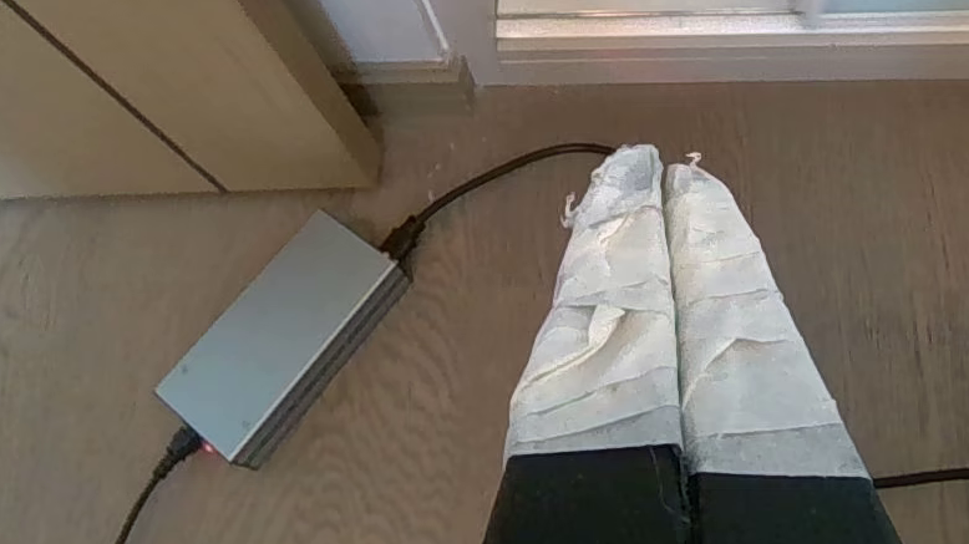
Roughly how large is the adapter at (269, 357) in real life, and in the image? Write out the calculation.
Real size: about 20.5 cm
Endpoints: (201, 434), (370, 245)
Size in pixels = sqrt((370 - 201)^2 + (434 - 245)^2) = 254 px
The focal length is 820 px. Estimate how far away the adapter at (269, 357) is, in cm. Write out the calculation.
Distance = focal length * real size / size in pixels = 820 * 20.5 / 254 = 66.2 cm
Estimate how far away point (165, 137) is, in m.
0.70
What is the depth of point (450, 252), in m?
0.78
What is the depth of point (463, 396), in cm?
71.5
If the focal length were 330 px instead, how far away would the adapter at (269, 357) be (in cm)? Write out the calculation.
Distance = focal length * real size / size in pixels = 330 * 20.5 / 254 = 26.6 cm
